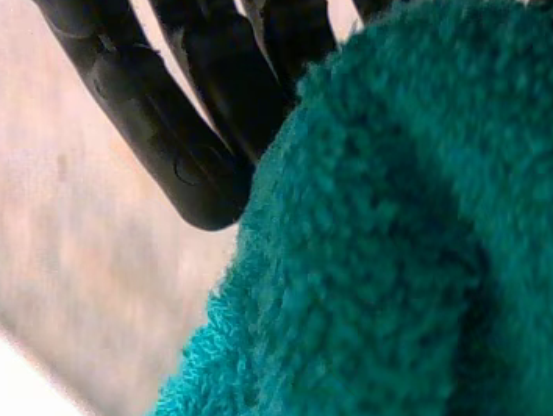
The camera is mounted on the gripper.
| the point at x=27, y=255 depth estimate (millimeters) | 503 |
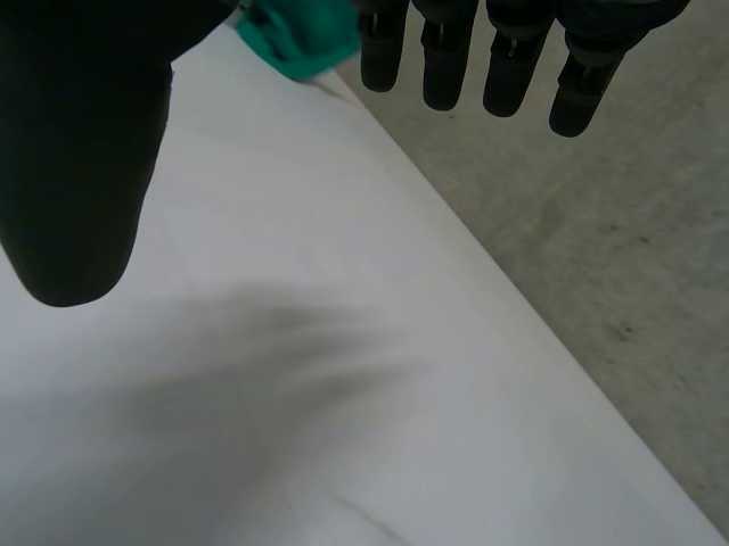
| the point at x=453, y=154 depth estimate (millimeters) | 723 |
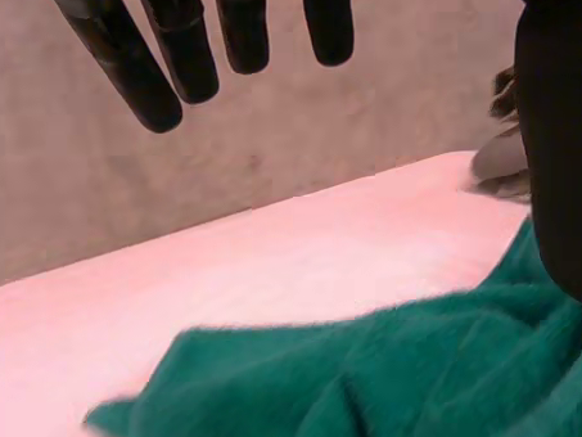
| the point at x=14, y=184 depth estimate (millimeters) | 611 |
